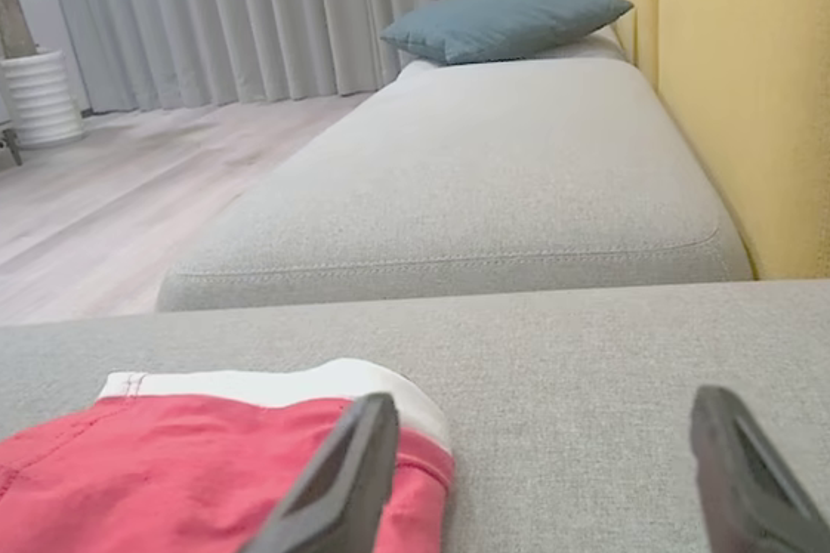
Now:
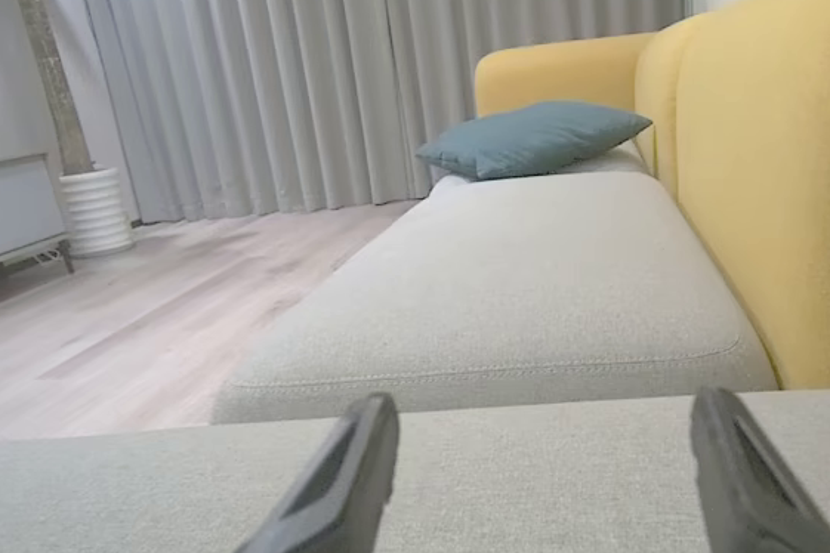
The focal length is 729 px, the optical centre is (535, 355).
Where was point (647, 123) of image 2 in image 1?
[628, 6]
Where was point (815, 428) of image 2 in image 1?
[793, 317]
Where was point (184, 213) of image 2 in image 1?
[137, 103]
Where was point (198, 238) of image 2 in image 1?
[154, 129]
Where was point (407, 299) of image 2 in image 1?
[365, 184]
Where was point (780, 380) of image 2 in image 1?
[756, 270]
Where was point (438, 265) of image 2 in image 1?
[400, 150]
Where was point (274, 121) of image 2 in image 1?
[230, 2]
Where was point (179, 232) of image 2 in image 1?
[133, 123]
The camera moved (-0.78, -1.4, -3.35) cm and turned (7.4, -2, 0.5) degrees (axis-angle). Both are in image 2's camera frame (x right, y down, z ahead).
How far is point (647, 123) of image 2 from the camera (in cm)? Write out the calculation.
Match in image 1: (628, 6)
Lens distortion: small
Without the rotation = (628, 6) rotated by (-7.4, 2, -0.5) degrees = (646, 113)
Disparity in y = 113 − 123 = -10 px
Pixels from centre = 113 − 355 = -242 px
Depth = (focal length × move down − pixels from centre × move ahead) ÷ disparity = (729 × (-1.4) − (-242) × (-3.35)) ÷ (-10) = (-1020.6 − 810.7) ÷ (-10) = -1831.3 ÷ (-10) = 183.1 cm
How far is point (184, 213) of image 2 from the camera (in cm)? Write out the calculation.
Match in image 1: (137, 103)
Lens distortion: small
Without the rotation = (137, 103) rotated by (-7.4, 2, -0.5) degrees = (181, 211)
Disparity in x = 181 − 184 = -3 px, too small to triangulate
Estimated depth ≈ 396.2 cm
